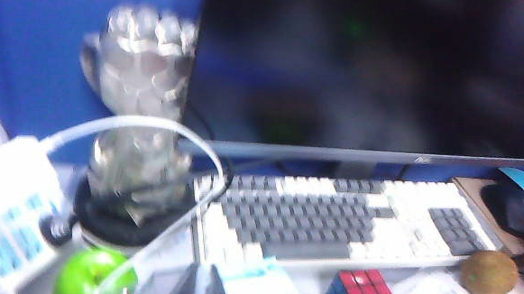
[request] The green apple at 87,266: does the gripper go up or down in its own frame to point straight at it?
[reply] Move the gripper down.
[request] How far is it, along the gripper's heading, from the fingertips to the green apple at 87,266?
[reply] Something like 20.9 centimeters.
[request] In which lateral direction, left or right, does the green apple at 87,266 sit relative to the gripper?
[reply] It's left for the green apple at 87,266.
